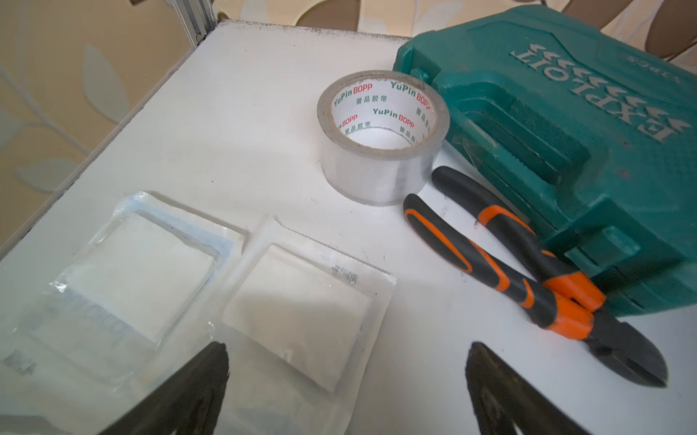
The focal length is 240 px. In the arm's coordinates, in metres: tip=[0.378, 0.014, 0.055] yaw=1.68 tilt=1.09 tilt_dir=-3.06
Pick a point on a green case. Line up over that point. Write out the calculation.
Green case: at (574, 112)
Spot straight below the gripper: (344, 367)
Error right in the picture: about 0.152 m
Error up in the picture: about 0.133 m
Picture right, in the arm's axes = (cos(yaw), sin(yaw)) = (cos(1.68), sin(1.68)) = (-0.109, 0.994)
Picture up, in the arm's axes = (-sin(yaw), cos(yaw)) = (-0.994, -0.109)
Move = error right * picture right + error up * picture up = 0.152 * (-0.109, 0.994) + 0.133 * (-0.994, -0.109) = (-0.149, 0.137) m
New position = tip + move = (0.378, 0.014) + (-0.149, 0.137) = (0.229, 0.151) m
Distance to move = sqrt((-0.149)^2 + 0.137^2) = 0.202 m
Already lined up (within 0.02 m)? 0.202 >= 0.02, so no
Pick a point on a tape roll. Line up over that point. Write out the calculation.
Tape roll: at (376, 168)
Spot straight below the gripper: (344, 367)
Error right in the picture: about 0.019 m
Error up in the picture: about 0.102 m
Picture right, in the arm's axes = (cos(yaw), sin(yaw)) = (cos(1.68), sin(1.68)) = (-0.109, 0.994)
Picture up, in the arm's axes = (-sin(yaw), cos(yaw)) = (-0.994, -0.109)
Move = error right * picture right + error up * picture up = 0.019 * (-0.109, 0.994) + 0.102 * (-0.994, -0.109) = (-0.103, 0.008) m
New position = tip + move = (0.378, 0.014) + (-0.103, 0.008) = (0.275, 0.022) m
Distance to move = sqrt((-0.103)^2 + 0.008^2) = 0.103 m
Already lined up (within 0.02 m)? 0.103 >= 0.02, so no
